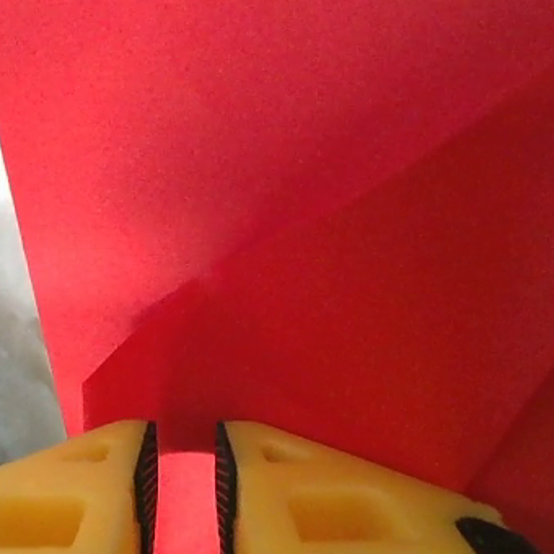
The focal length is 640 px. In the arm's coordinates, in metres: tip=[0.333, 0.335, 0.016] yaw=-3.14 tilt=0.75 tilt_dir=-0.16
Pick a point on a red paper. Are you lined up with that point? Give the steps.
Red paper: at (349, 129)
Where the gripper would land if lowered vertically: (191, 449)
Offset right in the picture ≈ 0.019 m
Offset up in the picture ≈ 0.050 m
Picture right, in the arm's axes = (cos(yaw), sin(yaw)) = (cos(-3.14), sin(-3.14)) = (-1.000, -0.002)
Picture up, in the arm's axes = (-sin(yaw), cos(yaw)) = (0.002, -1.000)
Move = offset right × picture right + offset up × picture up = 0.019 × (-1.000, -0.002) + 0.050 × (0.002, -1.000) = (-0.019, -0.050) m
Target = tip + move = (0.333, 0.335) + (-0.019, -0.050) = (0.314, 0.285) m
Length of the move = √((-0.019)² + (-0.050)²) = 0.053 m
Lined up (within 0.02 m)? 0.053 ≥ 0.02, so no
